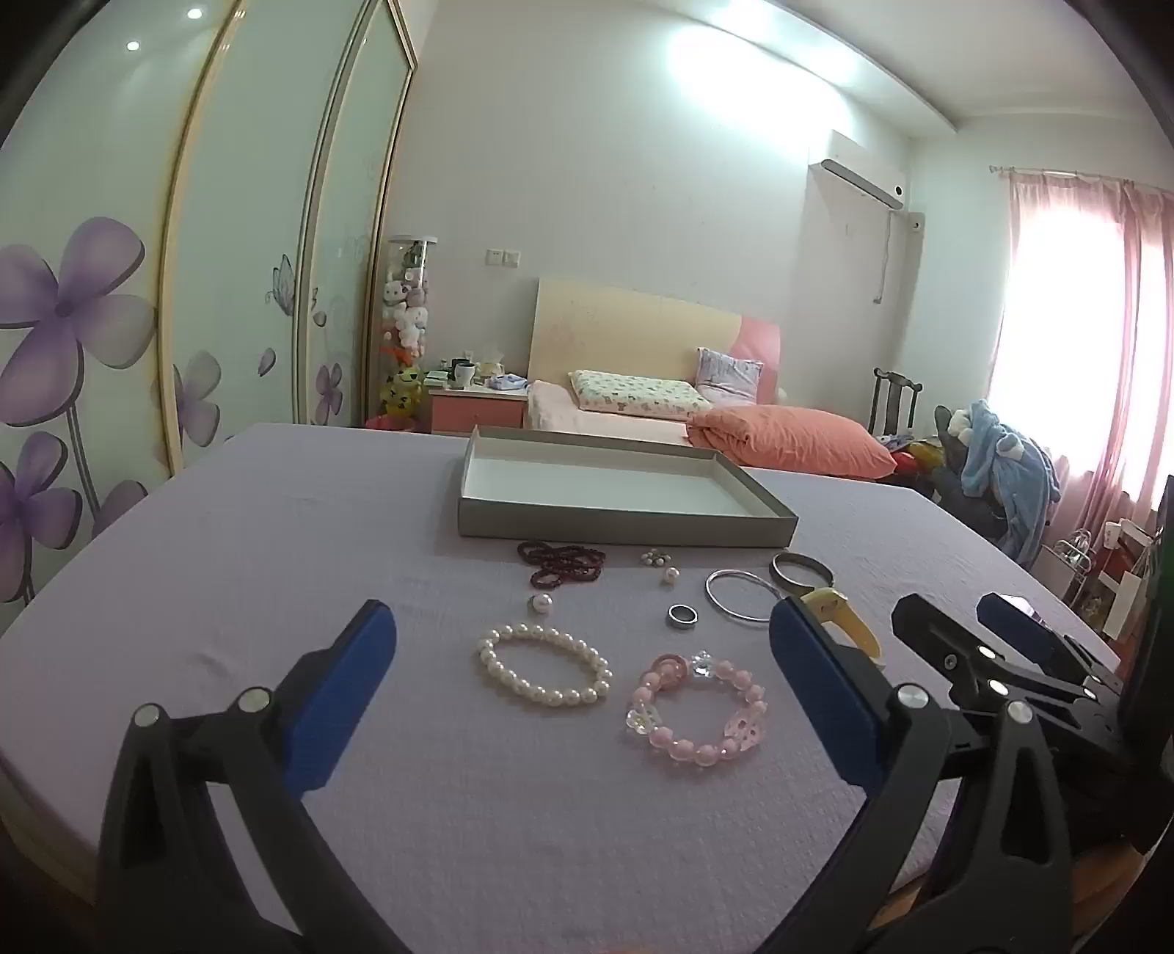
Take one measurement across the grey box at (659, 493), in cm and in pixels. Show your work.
Real size ~ 34.9 cm
Edges: (461, 480), (781, 502)
Size in pixels = sqrt((781 - 461)**2 + (502 - 480)**2) = 321 px
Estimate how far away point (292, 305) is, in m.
1.22
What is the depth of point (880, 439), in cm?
232.6
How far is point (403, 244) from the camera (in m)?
1.90
